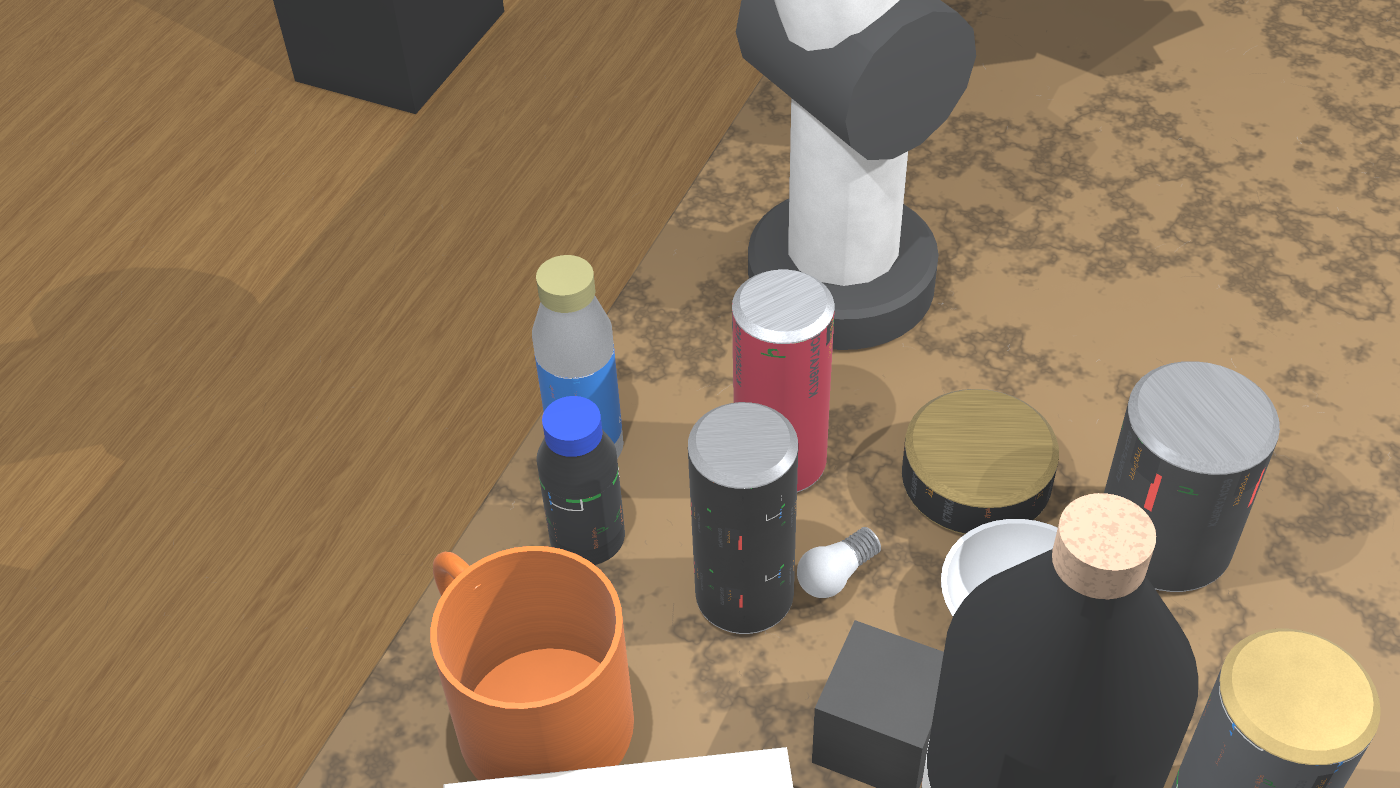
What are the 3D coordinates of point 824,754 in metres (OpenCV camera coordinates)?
(0.061, 0.177, 0.778)

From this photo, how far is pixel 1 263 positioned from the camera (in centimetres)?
194.9

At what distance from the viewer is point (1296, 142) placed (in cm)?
109.0

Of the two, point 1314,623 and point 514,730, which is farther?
point 1314,623

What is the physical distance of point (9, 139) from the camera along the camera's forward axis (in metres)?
2.108

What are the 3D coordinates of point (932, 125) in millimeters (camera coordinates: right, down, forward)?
(129, -148, 875)

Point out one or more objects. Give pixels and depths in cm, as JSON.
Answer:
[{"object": "mug", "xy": [532, 654], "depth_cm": 83.1}]

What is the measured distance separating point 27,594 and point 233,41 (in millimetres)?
937

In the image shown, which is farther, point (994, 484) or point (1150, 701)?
point (994, 484)

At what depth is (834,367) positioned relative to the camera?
0.965m

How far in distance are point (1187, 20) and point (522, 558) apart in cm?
71.1

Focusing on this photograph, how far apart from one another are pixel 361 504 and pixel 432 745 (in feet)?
3.002

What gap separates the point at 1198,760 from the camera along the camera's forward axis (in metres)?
0.712

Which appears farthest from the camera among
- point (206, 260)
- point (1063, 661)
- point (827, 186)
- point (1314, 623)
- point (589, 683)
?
point (206, 260)

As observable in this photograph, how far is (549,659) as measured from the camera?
0.829 metres

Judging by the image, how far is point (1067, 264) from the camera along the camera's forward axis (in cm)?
101.8

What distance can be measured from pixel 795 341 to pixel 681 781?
22.4 centimetres

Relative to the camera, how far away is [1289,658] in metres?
0.682
